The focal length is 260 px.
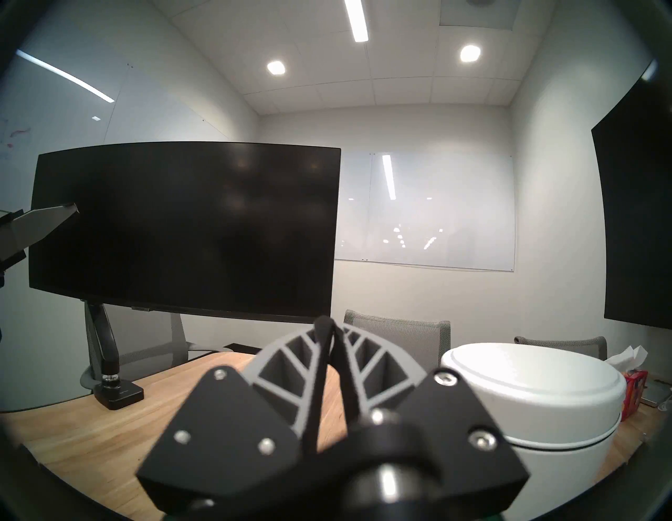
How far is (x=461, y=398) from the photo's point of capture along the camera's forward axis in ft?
0.204

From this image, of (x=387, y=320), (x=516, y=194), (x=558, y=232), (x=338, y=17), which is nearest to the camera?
(x=387, y=320)

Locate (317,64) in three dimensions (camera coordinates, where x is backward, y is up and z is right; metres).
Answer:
(-2.359, 1.887, -0.148)

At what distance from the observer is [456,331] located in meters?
2.417

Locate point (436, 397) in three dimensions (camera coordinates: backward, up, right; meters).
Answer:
(-0.063, -0.038, 0.028)

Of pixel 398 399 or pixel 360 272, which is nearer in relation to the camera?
pixel 398 399

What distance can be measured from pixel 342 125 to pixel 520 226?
2245mm

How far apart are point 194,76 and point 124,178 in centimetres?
244.8

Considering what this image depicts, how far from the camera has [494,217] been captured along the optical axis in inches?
95.49

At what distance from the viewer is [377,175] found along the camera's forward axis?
9.242 feet

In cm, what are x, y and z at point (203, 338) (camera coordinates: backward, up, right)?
(-265.0, -91.7, -140.0)

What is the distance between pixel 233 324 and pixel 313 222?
3.022 m

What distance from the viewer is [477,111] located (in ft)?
8.437

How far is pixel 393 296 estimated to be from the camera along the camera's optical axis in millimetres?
2636

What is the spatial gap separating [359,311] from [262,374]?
272.9 cm

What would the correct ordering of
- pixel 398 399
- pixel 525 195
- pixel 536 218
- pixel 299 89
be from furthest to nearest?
pixel 299 89, pixel 525 195, pixel 536 218, pixel 398 399

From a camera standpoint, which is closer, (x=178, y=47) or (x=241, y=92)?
(x=178, y=47)

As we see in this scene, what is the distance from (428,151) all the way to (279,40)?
1.842m

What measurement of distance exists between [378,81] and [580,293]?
2.586m

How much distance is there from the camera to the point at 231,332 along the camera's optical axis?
310.4 centimetres

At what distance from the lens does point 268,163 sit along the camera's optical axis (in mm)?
498

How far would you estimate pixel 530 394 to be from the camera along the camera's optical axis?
5.49 inches

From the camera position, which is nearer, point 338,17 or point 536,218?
point 338,17
